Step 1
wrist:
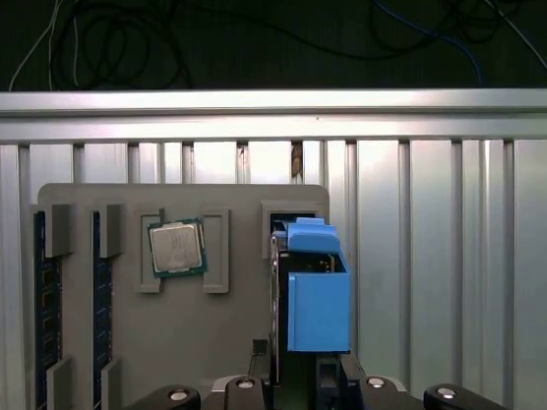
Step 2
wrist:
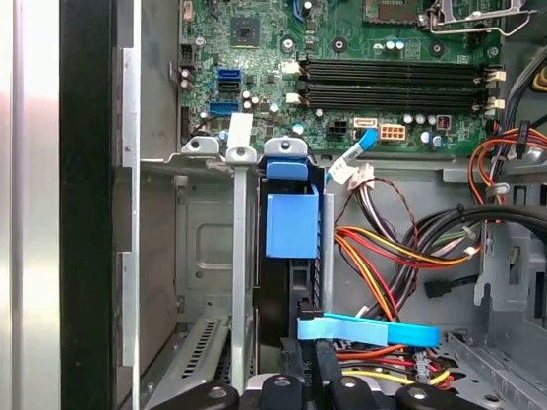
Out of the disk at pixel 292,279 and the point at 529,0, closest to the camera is the disk at pixel 292,279.
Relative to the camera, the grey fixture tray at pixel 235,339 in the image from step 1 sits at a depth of 28 centimeters.
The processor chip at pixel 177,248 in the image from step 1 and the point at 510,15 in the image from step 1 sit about 128 centimeters from each other.
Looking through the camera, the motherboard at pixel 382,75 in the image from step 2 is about 29 centimeters away.
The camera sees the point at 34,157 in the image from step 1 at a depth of 29 centimeters.
